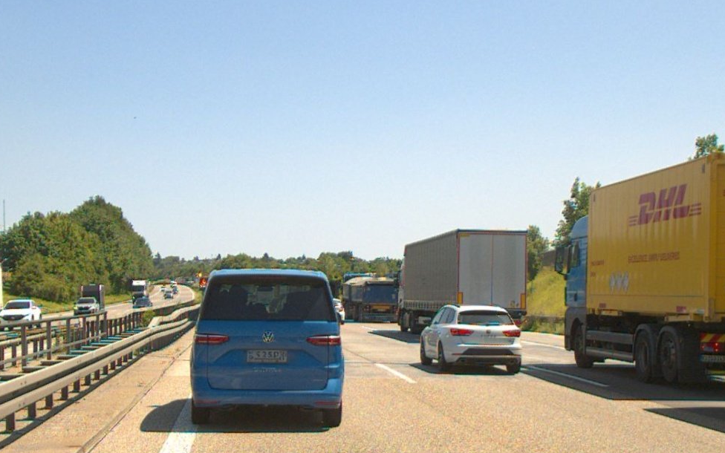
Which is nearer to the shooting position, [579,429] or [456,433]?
[456,433]

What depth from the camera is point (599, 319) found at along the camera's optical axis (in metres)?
28.2

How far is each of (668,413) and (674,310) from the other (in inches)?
244

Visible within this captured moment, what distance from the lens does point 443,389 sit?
67.8 ft

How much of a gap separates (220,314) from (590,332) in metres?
15.8

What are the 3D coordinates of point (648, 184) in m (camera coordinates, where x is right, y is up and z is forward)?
(5.63, 0.78, 24.25)

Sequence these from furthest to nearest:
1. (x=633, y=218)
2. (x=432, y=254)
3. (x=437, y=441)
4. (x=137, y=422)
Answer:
(x=432, y=254)
(x=633, y=218)
(x=137, y=422)
(x=437, y=441)

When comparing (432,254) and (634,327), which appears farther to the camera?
(432,254)

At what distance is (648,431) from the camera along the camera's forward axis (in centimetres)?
1483

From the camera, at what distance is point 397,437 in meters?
13.6

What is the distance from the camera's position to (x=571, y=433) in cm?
1446

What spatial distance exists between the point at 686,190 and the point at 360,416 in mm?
9078

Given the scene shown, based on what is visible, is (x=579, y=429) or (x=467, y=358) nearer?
(x=579, y=429)

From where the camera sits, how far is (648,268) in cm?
2408

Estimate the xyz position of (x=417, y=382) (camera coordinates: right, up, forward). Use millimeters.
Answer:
(1015, -2769, 22422)

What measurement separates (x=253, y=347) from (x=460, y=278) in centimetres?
3042

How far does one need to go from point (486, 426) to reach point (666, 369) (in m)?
9.44

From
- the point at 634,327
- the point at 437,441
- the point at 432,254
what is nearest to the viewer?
the point at 437,441

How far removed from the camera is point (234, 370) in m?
13.8

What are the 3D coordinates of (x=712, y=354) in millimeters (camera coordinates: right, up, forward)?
(5872, -2062, 20545)

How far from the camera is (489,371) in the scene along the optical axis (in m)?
25.8

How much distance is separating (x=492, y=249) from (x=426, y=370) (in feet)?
61.3

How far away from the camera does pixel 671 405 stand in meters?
18.5
